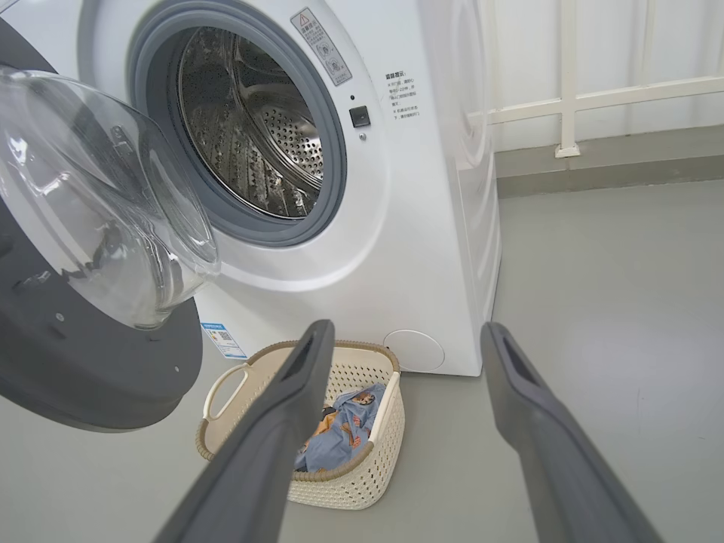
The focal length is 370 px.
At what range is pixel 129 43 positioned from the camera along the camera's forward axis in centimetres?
47.7

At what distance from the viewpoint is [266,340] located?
742 mm

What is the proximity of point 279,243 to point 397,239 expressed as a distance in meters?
0.21

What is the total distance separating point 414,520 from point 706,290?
629 mm

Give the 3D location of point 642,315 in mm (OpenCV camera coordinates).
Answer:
(488, 77, 611)

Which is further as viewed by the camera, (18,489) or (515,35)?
(515,35)

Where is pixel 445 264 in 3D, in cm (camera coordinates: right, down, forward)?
(10.8, -0.9, 48.4)

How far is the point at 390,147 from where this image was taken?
419mm

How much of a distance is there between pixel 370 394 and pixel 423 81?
1.369 ft

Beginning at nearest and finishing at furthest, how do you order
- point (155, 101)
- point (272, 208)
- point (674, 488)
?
1. point (674, 488)
2. point (155, 101)
3. point (272, 208)

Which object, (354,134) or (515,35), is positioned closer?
(354,134)

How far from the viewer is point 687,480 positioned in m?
0.40

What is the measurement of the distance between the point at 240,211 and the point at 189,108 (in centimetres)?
17.2

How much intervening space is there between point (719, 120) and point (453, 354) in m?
1.12

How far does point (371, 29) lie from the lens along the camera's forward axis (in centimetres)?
35.3

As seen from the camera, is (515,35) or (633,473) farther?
(515,35)

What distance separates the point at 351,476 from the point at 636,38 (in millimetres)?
1191

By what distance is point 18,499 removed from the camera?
716 millimetres

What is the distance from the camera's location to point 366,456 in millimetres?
434

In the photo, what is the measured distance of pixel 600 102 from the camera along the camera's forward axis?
38.90 inches

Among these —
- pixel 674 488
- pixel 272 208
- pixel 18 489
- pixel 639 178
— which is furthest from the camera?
pixel 639 178

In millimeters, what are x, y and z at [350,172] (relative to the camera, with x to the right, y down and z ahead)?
(-15, -125, 475)

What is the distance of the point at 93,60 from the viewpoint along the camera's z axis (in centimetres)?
50.6
